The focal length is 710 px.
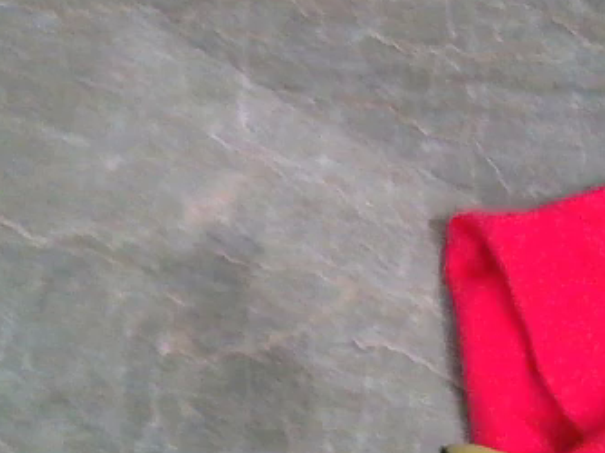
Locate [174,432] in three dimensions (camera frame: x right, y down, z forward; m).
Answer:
(-0.039, 0.063, 0.217)

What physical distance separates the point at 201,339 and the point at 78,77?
0.294 feet

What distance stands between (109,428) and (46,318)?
1.51 inches

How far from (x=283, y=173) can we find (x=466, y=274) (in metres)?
0.066

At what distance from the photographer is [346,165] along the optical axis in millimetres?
228

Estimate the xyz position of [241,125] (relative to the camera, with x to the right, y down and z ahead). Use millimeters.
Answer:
(-19, -32, 225)

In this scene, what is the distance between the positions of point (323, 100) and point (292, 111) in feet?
0.035

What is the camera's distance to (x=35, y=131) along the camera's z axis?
21.7 cm

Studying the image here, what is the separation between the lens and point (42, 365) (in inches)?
8.39

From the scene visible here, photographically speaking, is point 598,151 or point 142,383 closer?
point 142,383

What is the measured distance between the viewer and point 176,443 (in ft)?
0.710

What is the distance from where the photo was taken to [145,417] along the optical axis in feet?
0.708

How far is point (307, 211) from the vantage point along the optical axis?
0.226 metres

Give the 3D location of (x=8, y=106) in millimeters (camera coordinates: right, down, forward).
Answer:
(-90, -37, 216)

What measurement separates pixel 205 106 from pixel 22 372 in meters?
0.098

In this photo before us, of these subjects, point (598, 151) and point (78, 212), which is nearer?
point (78, 212)

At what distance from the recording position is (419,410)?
0.226 metres

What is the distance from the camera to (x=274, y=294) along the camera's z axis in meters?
0.223

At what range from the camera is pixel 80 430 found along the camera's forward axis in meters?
0.213

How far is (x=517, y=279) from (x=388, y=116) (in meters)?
0.066
